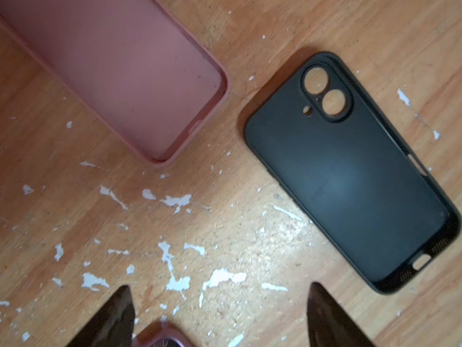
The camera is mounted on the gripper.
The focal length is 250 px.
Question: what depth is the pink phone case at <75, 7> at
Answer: 6.0 in.

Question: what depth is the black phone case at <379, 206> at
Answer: 6.4 in.

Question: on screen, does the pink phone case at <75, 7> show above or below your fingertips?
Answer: Above.

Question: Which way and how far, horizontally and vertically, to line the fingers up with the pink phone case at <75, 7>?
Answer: 3.4 in left and 3.8 in up.

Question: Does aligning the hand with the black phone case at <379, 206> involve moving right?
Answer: Yep.

